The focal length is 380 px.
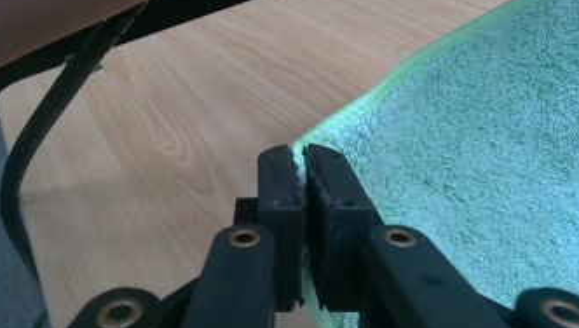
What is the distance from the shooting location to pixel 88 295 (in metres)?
0.18

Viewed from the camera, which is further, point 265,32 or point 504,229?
point 265,32

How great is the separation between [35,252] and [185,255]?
85 millimetres

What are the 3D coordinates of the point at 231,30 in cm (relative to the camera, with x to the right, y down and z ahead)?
(-5.9, -13.4, 37.2)

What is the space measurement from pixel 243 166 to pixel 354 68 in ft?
0.45

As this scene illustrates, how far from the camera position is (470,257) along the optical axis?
0.582ft

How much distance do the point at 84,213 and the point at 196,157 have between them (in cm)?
7.5

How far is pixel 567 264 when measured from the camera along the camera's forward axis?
17.6 cm

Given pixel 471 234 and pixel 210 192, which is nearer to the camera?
pixel 471 234

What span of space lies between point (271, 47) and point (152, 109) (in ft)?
0.41

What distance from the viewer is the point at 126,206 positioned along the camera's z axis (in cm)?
22.0

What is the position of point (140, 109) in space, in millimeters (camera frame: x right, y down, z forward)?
(-116, -43, 287)

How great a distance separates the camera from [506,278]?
0.566 feet

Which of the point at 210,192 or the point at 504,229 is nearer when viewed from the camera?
the point at 504,229

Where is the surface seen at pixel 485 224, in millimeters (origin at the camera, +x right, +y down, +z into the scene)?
(93, 29, 187)

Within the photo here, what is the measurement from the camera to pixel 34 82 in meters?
0.32

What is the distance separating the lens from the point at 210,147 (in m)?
0.26

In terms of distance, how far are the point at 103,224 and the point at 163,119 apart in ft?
0.31

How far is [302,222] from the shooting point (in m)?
0.08

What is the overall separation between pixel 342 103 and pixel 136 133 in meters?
0.15

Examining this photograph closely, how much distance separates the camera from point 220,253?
0.07 meters

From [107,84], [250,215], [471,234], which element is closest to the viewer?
[250,215]

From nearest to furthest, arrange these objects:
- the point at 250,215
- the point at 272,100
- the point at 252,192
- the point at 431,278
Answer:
1. the point at 431,278
2. the point at 250,215
3. the point at 252,192
4. the point at 272,100
